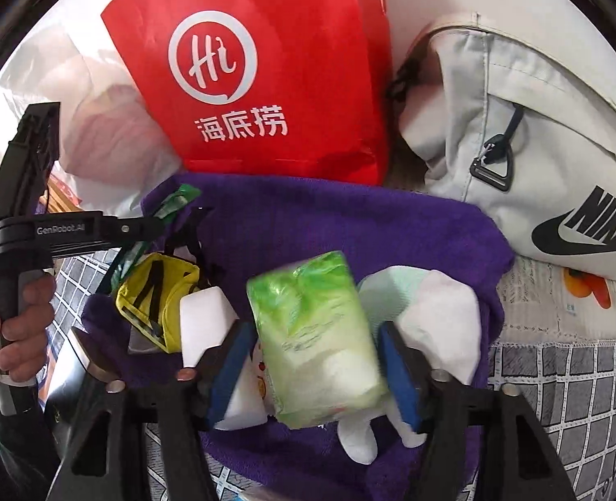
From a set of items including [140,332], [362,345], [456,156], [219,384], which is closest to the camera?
[219,384]

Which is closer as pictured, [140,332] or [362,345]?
[362,345]

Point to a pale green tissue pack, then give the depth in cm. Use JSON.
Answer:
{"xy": [312, 338], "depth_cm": 10.5}

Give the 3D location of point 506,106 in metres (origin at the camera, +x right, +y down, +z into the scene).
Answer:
(0.126, -0.095, 0.105)

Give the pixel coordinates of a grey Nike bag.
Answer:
(533, 145)

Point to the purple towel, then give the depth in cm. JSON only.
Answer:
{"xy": [329, 223], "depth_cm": 21.3}

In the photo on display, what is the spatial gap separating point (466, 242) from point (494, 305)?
2.01 inches

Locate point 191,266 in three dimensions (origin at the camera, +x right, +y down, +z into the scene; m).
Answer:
(-0.091, 0.012, 0.183)

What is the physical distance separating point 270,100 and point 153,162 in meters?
0.193

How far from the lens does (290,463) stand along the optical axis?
0.106m

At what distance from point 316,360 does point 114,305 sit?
231 millimetres

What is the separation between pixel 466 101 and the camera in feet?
0.411

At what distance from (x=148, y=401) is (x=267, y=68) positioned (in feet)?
0.633

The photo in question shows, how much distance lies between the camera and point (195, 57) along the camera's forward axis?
0.455ft

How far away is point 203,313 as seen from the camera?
135mm

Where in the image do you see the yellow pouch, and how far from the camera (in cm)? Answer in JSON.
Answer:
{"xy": [156, 297], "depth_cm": 18.8}

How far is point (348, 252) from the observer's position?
197 millimetres

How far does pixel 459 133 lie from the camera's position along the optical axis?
145 mm

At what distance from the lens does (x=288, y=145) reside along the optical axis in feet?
0.636

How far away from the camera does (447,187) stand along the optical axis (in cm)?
17.3

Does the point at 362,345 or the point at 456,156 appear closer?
the point at 362,345
